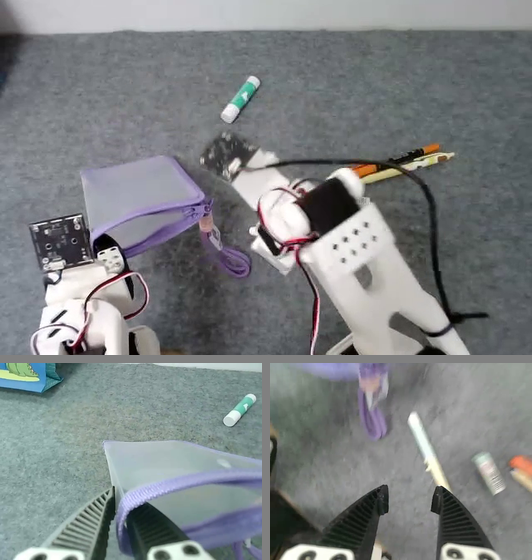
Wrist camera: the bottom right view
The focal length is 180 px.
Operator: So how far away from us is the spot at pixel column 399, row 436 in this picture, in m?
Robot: 0.240 meters
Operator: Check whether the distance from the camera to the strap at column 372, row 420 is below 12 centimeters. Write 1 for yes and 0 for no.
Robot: 0
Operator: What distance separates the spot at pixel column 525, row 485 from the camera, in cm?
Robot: 26.3 centimeters
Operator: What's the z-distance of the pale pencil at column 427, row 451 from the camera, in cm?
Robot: 24.5 centimeters
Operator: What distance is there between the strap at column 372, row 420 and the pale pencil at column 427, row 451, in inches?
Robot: 3.2 inches
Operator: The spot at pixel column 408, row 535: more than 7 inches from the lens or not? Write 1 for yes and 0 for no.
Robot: 1
